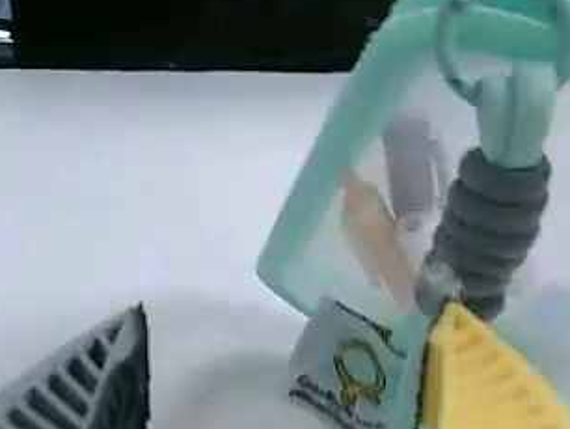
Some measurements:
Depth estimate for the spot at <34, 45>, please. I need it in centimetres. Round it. 72
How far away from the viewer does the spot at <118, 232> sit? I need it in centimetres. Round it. 40
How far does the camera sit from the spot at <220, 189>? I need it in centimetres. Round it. 43
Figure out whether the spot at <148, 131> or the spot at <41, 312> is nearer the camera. spot at <41, 312>
